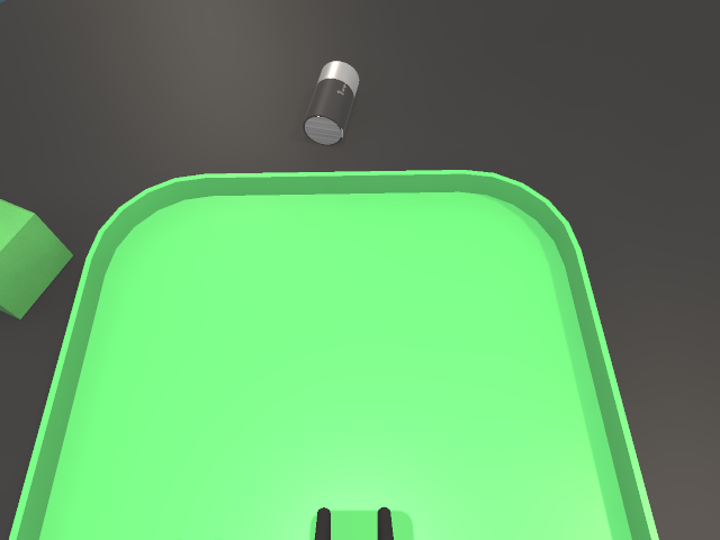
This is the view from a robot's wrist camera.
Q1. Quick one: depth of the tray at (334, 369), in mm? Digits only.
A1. 262

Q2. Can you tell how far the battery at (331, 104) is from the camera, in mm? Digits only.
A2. 323

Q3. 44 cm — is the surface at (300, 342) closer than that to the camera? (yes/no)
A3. yes

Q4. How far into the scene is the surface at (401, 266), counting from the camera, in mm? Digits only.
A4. 292

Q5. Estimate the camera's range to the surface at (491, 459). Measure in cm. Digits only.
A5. 24.1

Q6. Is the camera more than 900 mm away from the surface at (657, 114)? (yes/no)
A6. no

